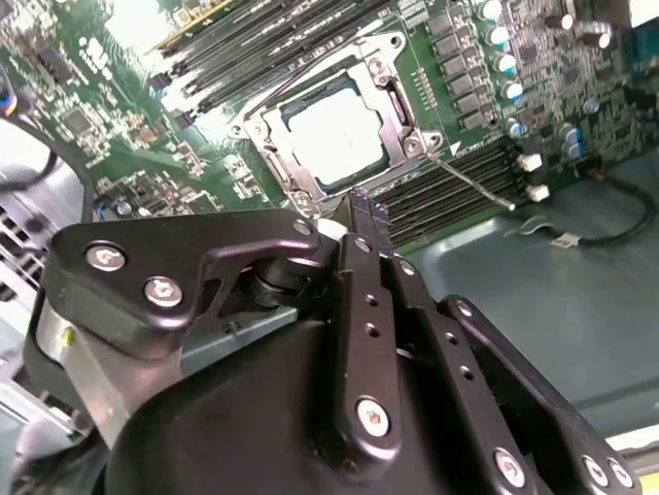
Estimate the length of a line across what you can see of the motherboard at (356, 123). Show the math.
Actual size: about 33.3 cm
Edge pixels: (35, 123), (645, 123)
Apparent size = 645 - 35 = 610 px
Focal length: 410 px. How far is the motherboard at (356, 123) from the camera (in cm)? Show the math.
Distance = focal length * actual size / apparent size = 410 * 33.3 / 610 = 22.4 cm
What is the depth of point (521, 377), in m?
0.097
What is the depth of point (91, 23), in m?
0.195
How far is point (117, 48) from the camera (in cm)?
20.1
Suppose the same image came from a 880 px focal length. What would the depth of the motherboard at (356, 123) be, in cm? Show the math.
Distance = focal length * actual size / apparent size = 880 * 33.3 / 610 = 48.0 cm
